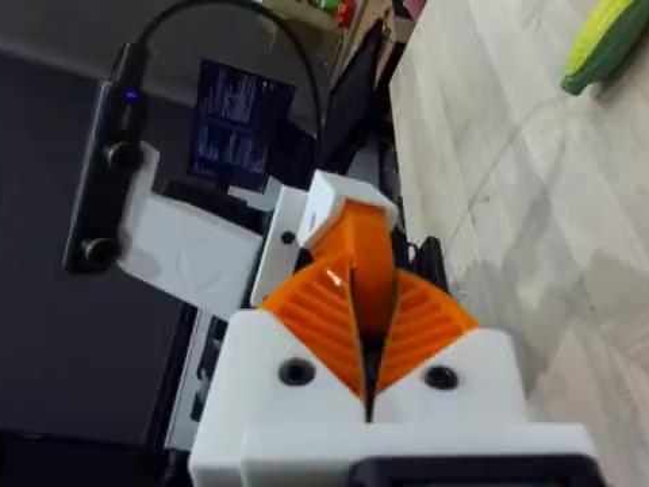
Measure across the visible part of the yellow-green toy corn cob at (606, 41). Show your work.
True size ≈ 3.4 cm
Endpoints: (582, 27), (628, 55)
Size in the image = sqrt((628 - 582)^2 + (55 - 27)^2) = 54 px
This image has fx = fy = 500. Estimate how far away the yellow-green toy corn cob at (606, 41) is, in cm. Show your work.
Distance = focal length * true size / size in the image = 500 * 3.4 / 54 = 31.5 cm
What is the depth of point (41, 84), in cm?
298.0
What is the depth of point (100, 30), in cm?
312.0
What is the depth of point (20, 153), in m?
2.57
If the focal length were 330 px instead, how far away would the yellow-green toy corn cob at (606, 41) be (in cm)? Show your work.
Distance = focal length * true size / size in the image = 330 * 3.4 / 54 = 20.8 cm
